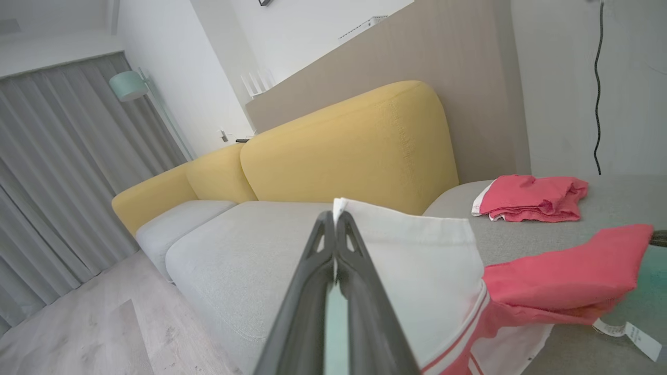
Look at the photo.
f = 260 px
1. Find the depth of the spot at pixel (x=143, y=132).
I'd estimate 285.8 cm.
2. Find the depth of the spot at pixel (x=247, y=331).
I'd estimate 54.6 cm.
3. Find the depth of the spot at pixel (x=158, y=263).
I'd estimate 150.0 cm.
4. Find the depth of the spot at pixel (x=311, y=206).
I'd estimate 101.7 cm.
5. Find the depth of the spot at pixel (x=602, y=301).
I'd estimate 25.6 cm.
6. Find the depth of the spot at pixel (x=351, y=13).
I'd estimate 119.7 cm.
